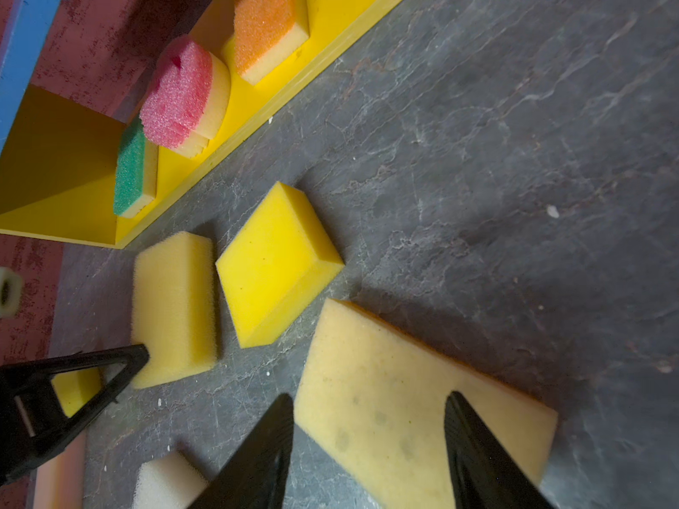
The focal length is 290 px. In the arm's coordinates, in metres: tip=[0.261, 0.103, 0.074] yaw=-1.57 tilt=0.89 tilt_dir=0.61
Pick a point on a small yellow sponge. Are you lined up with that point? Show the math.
Small yellow sponge: at (280, 262)
Going straight down, the gripper lands at: (413, 385)
Gap right in the picture ≈ -0.085 m
Gap up in the picture ≈ 0.060 m
Picture right, in the arm's axes = (cos(yaw), sin(yaw)) = (cos(-1.57), sin(-1.57)) = (0.001, -1.000)
Picture up, in the arm's axes = (-sin(yaw), cos(yaw)) = (1.000, 0.001)
Move = gap right × picture right + gap up × picture up = -0.085 × (0.001, -1.000) + 0.060 × (1.000, 0.001) = (0.060, 0.085) m
Target = tip + move = (0.261, 0.103) + (0.060, 0.085) = (0.321, 0.188) m
Distance to move = √(0.060² + 0.085²) = 0.104 m
Lined up (within 0.02 m)? 0.104 ≥ 0.02, so no
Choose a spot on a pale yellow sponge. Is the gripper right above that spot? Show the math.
Pale yellow sponge: at (376, 387)
Going straight down, the gripper lands at: (413, 385)
Gap right in the picture ≈ -0.019 m
Gap up in the picture ≈ -0.003 m
Picture right, in the arm's axes = (cos(yaw), sin(yaw)) = (cos(-1.57), sin(-1.57)) = (0.001, -1.000)
Picture up, in the arm's axes = (-sin(yaw), cos(yaw)) = (1.000, 0.001)
Move = gap right × picture right + gap up × picture up = -0.019 × (0.001, -1.000) + (-0.003) × (1.000, 0.001) = (-0.003, 0.019) m
Target = tip + move = (0.261, 0.103) + (-0.003, 0.019) = (0.258, 0.122) m
Distance to move = √((-0.003)² + 0.019²) = 0.019 m
Lined up (within 0.02 m)? 0.019 < 0.02, so yes
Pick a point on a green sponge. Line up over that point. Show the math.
Green sponge: at (136, 177)
Going straight down, the gripper lands at: (413, 385)
Gap right in the picture ≈ -0.333 m
Gap up in the picture ≈ 0.176 m
Picture right, in the arm's axes = (cos(yaw), sin(yaw)) = (cos(-1.57), sin(-1.57)) = (0.001, -1.000)
Picture up, in the arm's axes = (-sin(yaw), cos(yaw)) = (1.000, 0.001)
Move = gap right × picture right + gap up × picture up = -0.333 × (0.001, -1.000) + 0.176 × (1.000, 0.001) = (0.176, 0.333) m
Target = tip + move = (0.261, 0.103) + (0.176, 0.333) = (0.437, 0.436) m
Distance to move = √(0.176² + 0.333²) = 0.377 m
Lined up before the move (within 0.02 m)? 0.377 ≥ 0.02, so no
